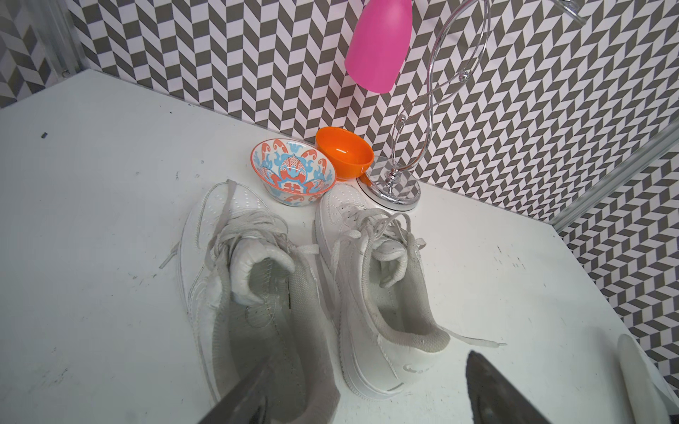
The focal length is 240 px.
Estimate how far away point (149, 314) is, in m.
0.229
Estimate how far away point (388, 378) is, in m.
0.196
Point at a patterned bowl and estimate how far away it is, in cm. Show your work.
Position in the image: (294, 172)
Endpoints: (266, 140), (319, 198)
Size in the image = √((319 − 266)² + (198 − 140)²) = 79 px
True size ≈ 12.7 cm
Distance = focal length × true size / size in the image = 240 × 12.7 / 79 = 38.6 cm
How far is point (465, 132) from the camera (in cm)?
54.2
